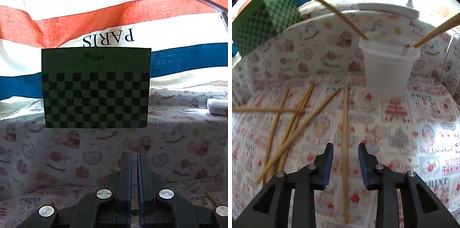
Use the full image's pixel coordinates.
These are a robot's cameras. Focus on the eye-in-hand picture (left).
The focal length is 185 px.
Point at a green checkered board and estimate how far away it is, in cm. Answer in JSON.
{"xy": [96, 88], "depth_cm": 28.1}
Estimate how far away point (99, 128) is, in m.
0.303
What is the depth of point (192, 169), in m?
0.379
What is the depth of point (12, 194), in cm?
32.7
